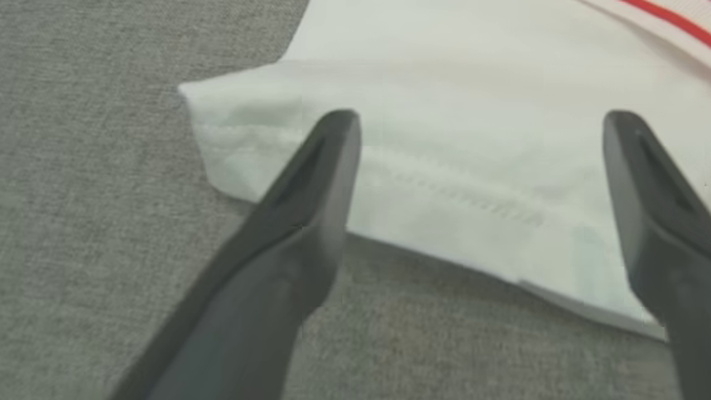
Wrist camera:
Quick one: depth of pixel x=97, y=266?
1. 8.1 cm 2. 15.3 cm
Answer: 2
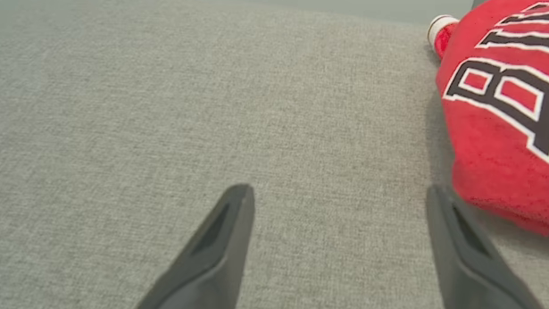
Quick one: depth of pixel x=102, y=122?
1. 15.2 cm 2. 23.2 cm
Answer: 2
